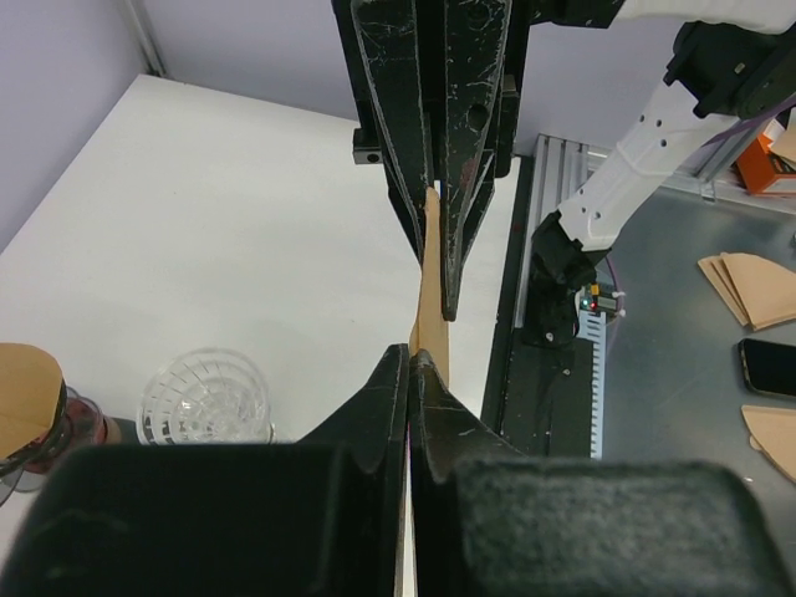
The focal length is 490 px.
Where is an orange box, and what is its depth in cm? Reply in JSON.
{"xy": [766, 174], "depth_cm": 79.5}
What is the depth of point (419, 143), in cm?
18.2
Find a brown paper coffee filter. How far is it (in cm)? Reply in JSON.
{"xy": [31, 378], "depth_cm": 37.7}
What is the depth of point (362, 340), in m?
0.664
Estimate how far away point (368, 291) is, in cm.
70.1
